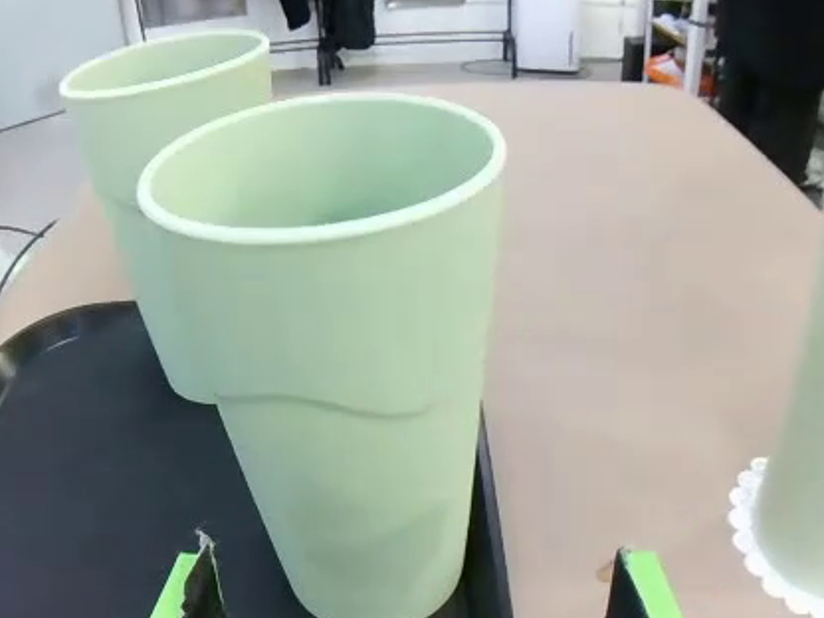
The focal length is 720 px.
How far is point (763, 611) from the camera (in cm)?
23.0
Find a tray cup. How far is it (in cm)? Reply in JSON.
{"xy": [377, 434], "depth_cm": 16.7}
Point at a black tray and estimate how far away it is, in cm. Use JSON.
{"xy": [50, 514], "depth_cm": 28.4}
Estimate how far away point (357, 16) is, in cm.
338.1
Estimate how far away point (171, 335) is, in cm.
30.8
